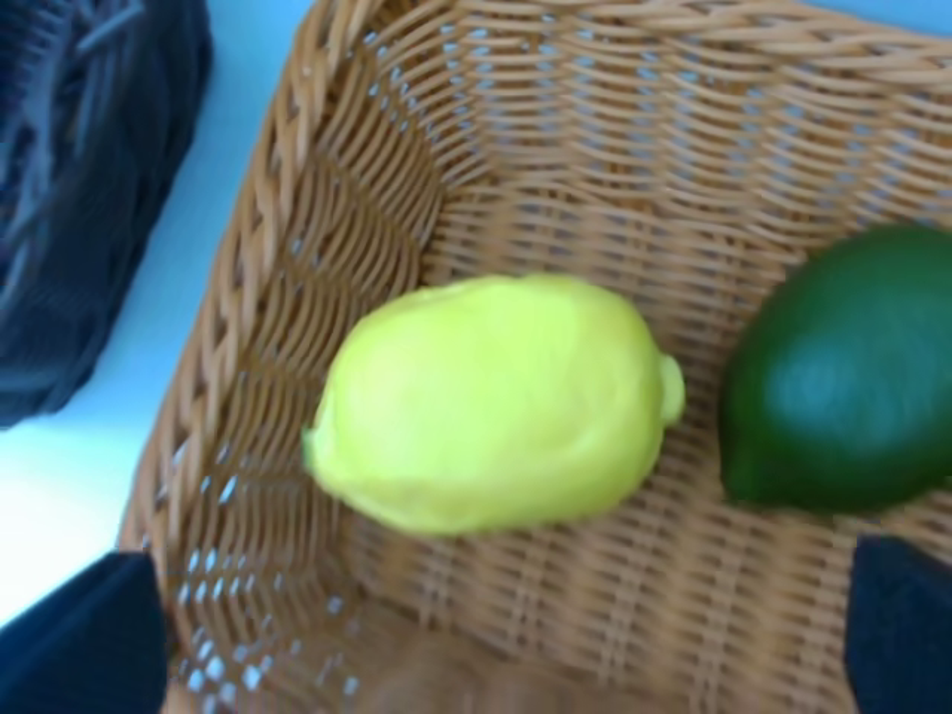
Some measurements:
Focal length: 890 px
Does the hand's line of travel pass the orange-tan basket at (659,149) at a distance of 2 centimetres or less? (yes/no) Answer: No
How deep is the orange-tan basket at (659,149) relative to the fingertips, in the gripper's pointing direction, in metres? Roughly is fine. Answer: The approach-axis offset between the TCP and the orange-tan basket at (659,149) is 0.14 metres.
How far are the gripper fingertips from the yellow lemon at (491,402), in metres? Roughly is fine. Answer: The yellow lemon at (491,402) is located 0.07 metres from the end effector's fingertips.
